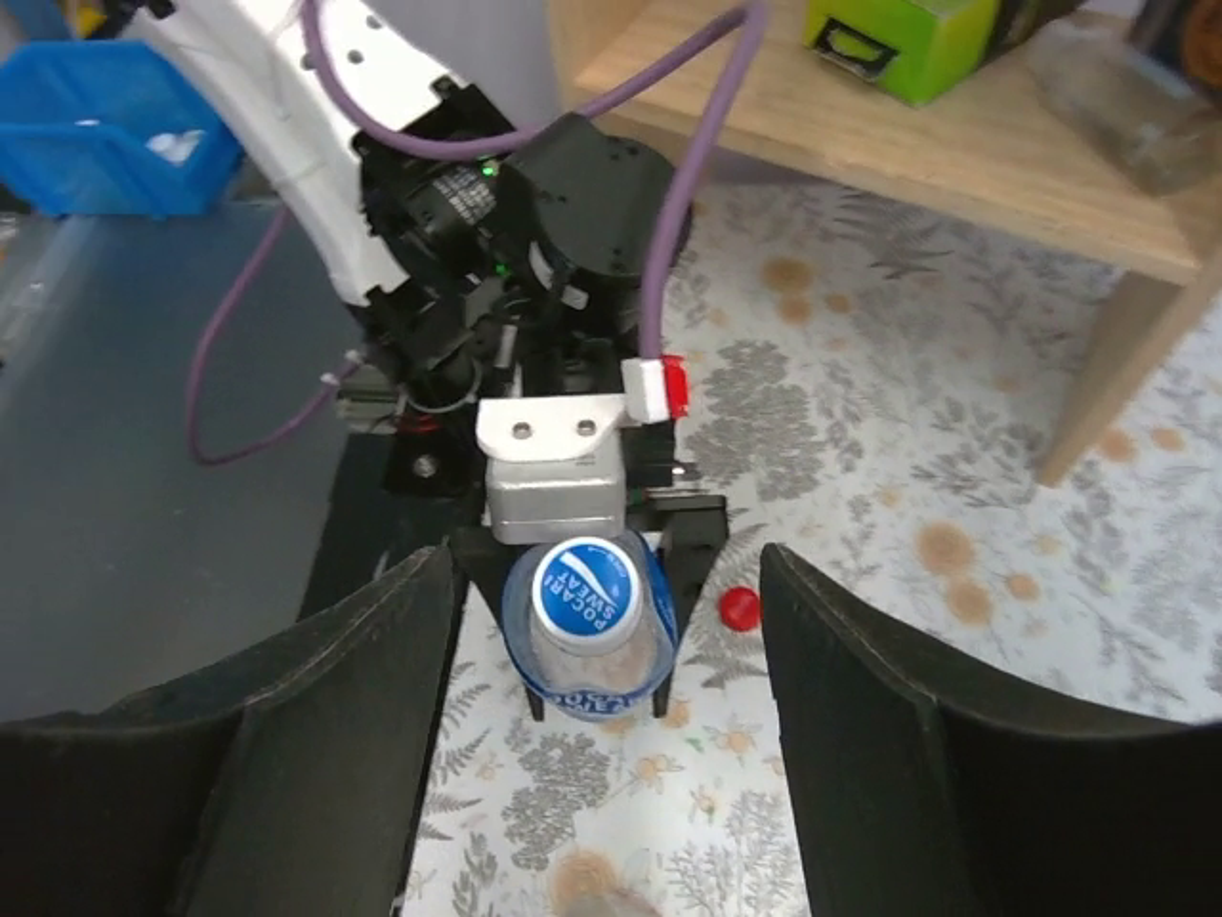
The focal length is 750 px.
**With a barrier placed midway between the blue-topped cap seen at (x=587, y=581) and the small bottle seen at (x=1127, y=104), which side of it in the image, left or right, would the arm reach to grab the blue-topped cap seen at (x=587, y=581)?
(A) left (B) right**
(A)

**If the small bottle seen at (x=1127, y=104) were moved to exactly where the blue-topped cap seen at (x=587, y=581) is, would it look smaller in the photo?
(A) no (B) yes**
(A)

**Loading items starting from the right side of the image, is the small bottle seen at (x=1127, y=104) loaded before or after the blue-topped cap seen at (x=587, y=581)?
(A) before (B) after**
(A)

**Suppose a person claims the small bottle seen at (x=1127, y=104) is farther from the lens than the blue-topped cap seen at (x=587, y=581). Is that person right or wrong?
(A) right (B) wrong**
(A)

